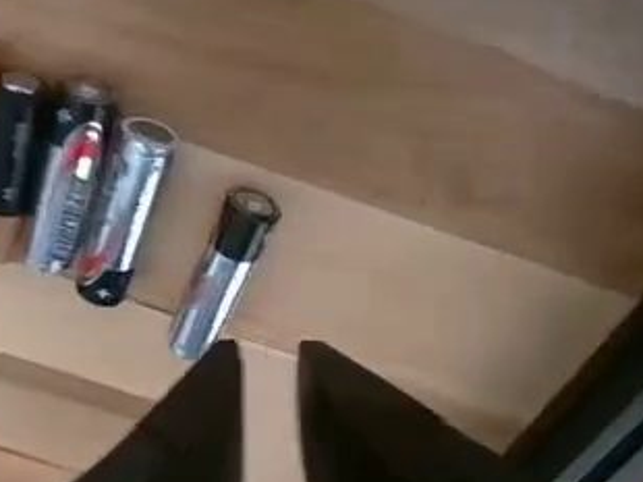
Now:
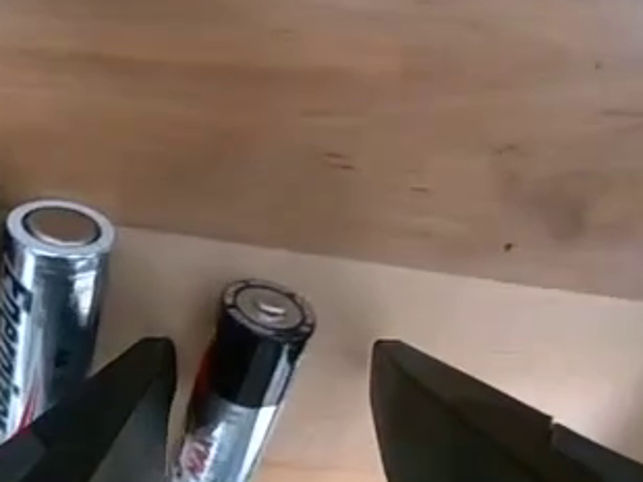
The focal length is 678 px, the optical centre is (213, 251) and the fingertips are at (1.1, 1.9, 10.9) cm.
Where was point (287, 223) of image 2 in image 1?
[275, 153]
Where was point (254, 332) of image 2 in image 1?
[242, 214]
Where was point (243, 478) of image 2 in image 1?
[226, 312]
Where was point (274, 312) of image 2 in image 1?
[256, 206]
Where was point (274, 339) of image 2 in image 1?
[254, 220]
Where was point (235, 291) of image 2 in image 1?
[235, 191]
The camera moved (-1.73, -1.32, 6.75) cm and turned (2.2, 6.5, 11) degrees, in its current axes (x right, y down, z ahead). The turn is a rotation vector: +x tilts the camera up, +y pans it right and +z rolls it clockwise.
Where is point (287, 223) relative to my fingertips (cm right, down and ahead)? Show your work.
Match in image 1: (275, 153)
Lens distortion: small
Without the rotation = (275, 153) rotated by (-2.2, -6.5, -11) degrees = (181, 177)
Parallax in x = 181 − 287 = -106 px
Pixels from centre = 181 − 213 = -32 px
Depth = (focal length × move right − pixels from centre × move ahead) / parallax = (678 × (-1.73) − (-32) × 6.75) / (-106) = (-1172.94 − (-216)) / (-106) = -956.94 / (-106) = 9.0 cm
Right of the camera = (x − centre x) × depth / focal length = (287 − 213) × 9.0 / 678 = 1.0 cm
Down from the camera = (y − centre y) × depth / focal length = (223 − 251) × 9.0 / 678 = -0.4 cm
Offset = (right, down, depth) − fingertips = (1.0, -0.4, 9.0) − (1.1, 1.9, 10.9) = (-0.1, -2.3, -1.9) cm
Between the fingers? no
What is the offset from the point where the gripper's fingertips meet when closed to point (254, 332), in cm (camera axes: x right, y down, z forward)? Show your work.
Match in image 1: (242, 214)
Lens distortion: small
Without the rotation = (242, 214) rotated by (-2.2, -6.5, -11) degrees = (160, 242)
Parallax in x = 160 − 254 = -94 px
Pixels from centre = 160 − 213 = -53 px
Depth = (focal length × move right − pixels from centre × move ahead) / parallax = (678 × (-1.73) − (-53) × 6.75) / (-94) = (-1172.94 − (-357.75)) / (-94) = -815.19 / (-94) = 8.7 cm
Right of the camera = (x − centre x) × depth / focal length = (254 − 213) × 8.7 / 678 = 0.5 cm
Down from the camera = (y − centre y) × depth / focal length = (332 − 251) × 8.7 / 678 = 1.0 cm
Offset = (right, down, depth) − fingertips = (0.5, 1.0, 8.7) − (1.1, 1.9, 10.9) = (-0.6, -0.9, -2.2) cm
Between the fingers? maybe
